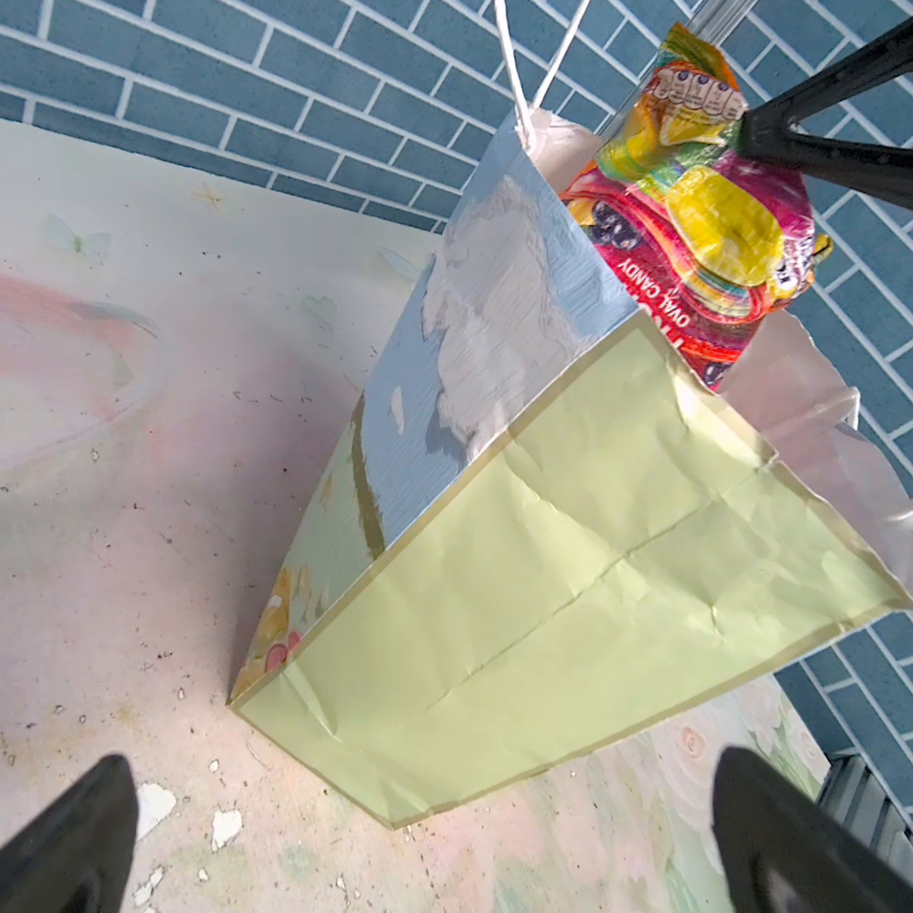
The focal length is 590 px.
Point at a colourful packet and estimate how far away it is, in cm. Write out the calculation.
Location: (698, 223)
Endpoints: (629, 116), (784, 305)
Size in pixels = √((784 − 629)² + (305 − 116)²) = 244 px
Physical size ≈ 9.2 cm
Distance = focal length × physical size / size in pixels = 590 × 9.2 / 244 = 22.2 cm
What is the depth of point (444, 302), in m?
0.218
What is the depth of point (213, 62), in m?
0.490
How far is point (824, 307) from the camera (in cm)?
65.6
